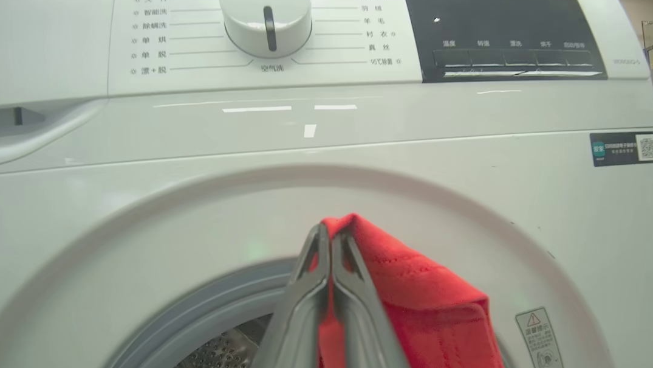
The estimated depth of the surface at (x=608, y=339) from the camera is 17.7 centimetres.
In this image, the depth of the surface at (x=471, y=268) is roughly 18.1 centimetres.
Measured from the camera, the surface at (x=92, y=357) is 15.1 centimetres away.
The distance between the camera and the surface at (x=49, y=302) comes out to 15.2 centimetres.
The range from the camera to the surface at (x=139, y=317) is 15.4 centimetres.
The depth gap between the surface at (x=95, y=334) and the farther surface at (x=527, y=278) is 3.1 centimetres.
